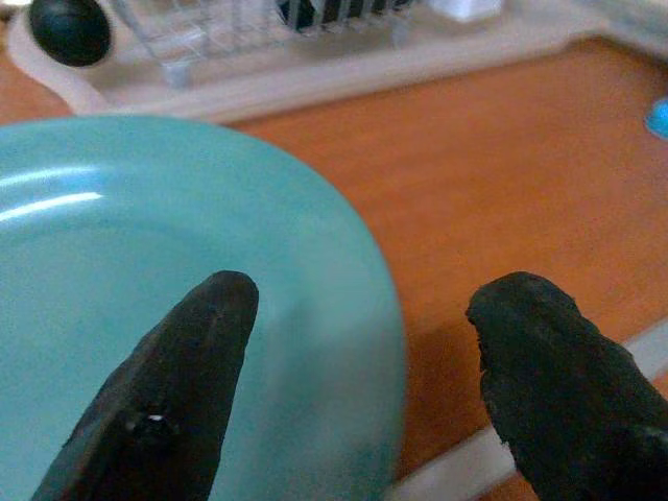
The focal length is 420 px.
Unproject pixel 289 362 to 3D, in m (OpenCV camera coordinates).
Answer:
(-0.013, 0.036, 0.127)

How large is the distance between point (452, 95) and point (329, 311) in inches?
9.00

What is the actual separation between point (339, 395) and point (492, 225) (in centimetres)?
12.6

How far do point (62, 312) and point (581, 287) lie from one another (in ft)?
0.666

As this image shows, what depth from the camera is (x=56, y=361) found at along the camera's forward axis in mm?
133

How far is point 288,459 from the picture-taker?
0.348 ft

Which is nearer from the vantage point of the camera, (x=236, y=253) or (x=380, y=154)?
(x=236, y=253)

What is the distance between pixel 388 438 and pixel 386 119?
0.212 meters

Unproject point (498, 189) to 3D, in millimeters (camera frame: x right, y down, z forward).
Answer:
(88, -30, 223)

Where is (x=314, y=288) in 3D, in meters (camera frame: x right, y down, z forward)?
(-0.006, 0.014, 0.141)

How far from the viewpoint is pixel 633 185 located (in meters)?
0.229

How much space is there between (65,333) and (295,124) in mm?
176

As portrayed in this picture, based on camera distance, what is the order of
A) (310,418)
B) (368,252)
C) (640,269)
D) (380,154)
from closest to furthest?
1. (310,418)
2. (368,252)
3. (640,269)
4. (380,154)

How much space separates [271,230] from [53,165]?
101mm

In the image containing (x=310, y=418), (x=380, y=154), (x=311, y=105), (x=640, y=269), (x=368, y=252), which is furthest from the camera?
(x=311, y=105)

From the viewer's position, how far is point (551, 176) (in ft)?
0.763

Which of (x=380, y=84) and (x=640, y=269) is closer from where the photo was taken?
(x=640, y=269)

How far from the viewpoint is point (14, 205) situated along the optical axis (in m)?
0.173

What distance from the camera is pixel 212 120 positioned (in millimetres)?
256

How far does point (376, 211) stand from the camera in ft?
0.679

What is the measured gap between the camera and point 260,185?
0.171 metres

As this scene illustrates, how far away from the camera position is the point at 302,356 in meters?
0.127

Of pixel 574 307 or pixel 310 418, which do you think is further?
pixel 310 418
